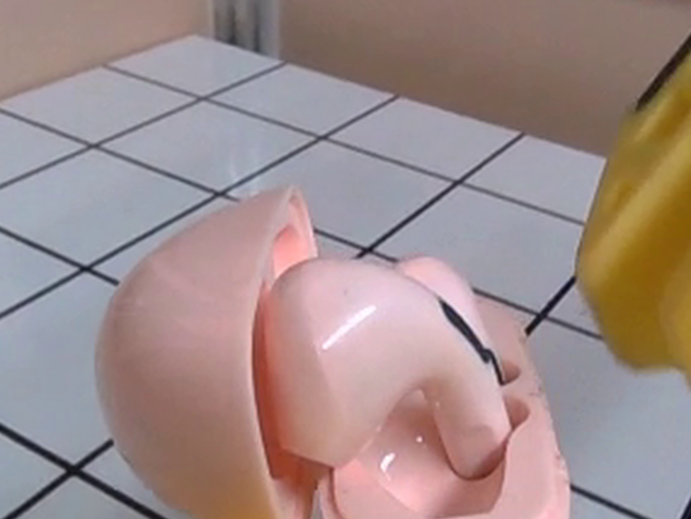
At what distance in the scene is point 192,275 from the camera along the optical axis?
7.7 centimetres

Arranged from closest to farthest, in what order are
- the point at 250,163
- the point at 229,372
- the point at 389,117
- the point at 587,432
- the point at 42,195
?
the point at 229,372
the point at 587,432
the point at 42,195
the point at 250,163
the point at 389,117

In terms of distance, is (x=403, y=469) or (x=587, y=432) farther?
(x=587, y=432)

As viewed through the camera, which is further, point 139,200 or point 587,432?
point 139,200

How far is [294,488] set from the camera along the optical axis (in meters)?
0.08

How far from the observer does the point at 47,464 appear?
36.4cm

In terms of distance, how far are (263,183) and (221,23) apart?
287mm

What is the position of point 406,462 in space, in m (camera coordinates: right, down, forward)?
(0.005, 0.017, 0.079)

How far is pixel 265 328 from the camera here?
0.07m

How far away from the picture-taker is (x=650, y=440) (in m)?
0.38

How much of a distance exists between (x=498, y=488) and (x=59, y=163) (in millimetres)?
536

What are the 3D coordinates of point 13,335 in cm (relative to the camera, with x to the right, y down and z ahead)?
(-14.5, 3.4, 43.1)

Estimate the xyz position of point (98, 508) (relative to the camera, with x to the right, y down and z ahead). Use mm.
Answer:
(-87, 88, 347)

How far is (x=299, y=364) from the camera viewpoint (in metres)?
0.07

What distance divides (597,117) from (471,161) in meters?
0.13

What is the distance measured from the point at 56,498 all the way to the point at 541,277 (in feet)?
0.84

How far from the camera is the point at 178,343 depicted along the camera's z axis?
0.236ft

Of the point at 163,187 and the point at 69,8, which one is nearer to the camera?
the point at 163,187

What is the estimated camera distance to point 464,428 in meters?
0.08

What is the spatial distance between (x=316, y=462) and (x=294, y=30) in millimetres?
761

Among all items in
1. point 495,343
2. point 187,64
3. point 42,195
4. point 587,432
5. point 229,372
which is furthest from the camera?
point 187,64

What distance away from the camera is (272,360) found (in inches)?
2.77
